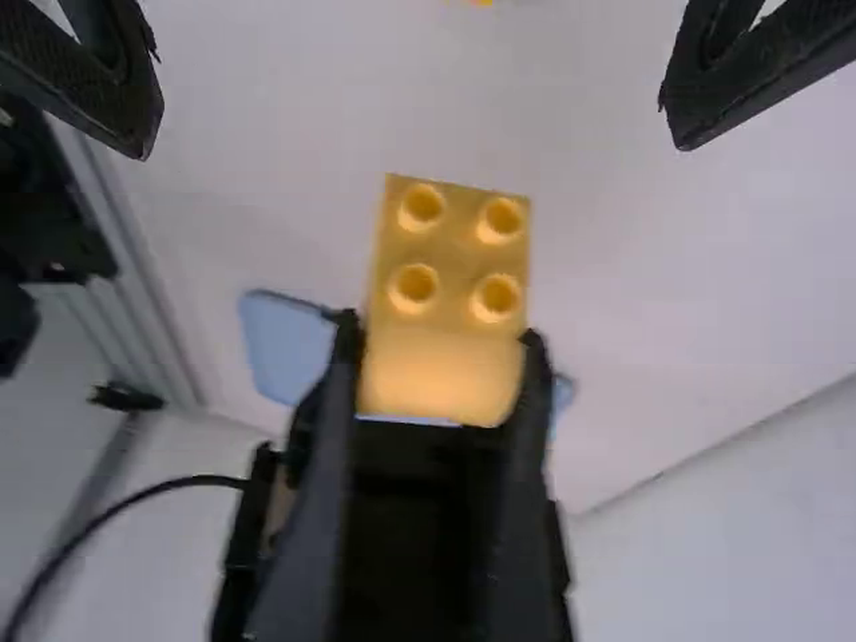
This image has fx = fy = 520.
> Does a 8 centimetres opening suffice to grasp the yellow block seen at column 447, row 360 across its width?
yes
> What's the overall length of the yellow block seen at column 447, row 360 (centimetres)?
4.6 centimetres
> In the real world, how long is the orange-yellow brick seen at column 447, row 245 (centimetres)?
4.6 centimetres
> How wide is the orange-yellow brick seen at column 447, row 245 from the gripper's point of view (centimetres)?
3.1 centimetres
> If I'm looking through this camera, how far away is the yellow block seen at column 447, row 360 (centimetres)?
9.9 centimetres
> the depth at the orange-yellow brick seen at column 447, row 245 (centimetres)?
10.1 centimetres
